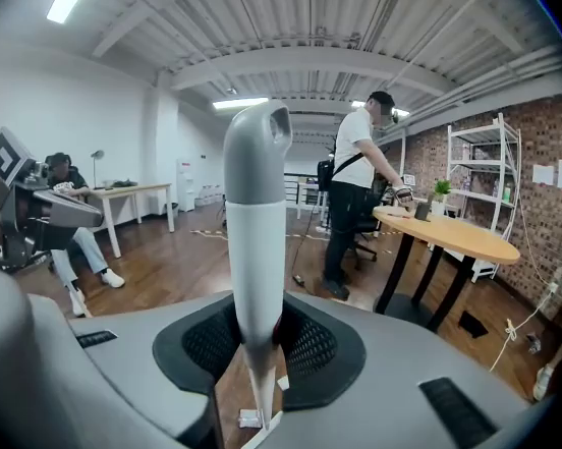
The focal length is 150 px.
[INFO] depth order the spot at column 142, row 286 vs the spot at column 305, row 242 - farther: the spot at column 305, row 242
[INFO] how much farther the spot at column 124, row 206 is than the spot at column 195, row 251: 1.4 feet
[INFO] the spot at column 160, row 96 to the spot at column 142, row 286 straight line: 16.0 feet
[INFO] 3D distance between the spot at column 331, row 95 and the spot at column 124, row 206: 26.3 feet
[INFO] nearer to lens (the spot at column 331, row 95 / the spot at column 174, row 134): the spot at column 174, row 134
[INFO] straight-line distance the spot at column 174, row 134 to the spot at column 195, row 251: 13.1 feet
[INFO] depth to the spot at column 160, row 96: 8.7 feet
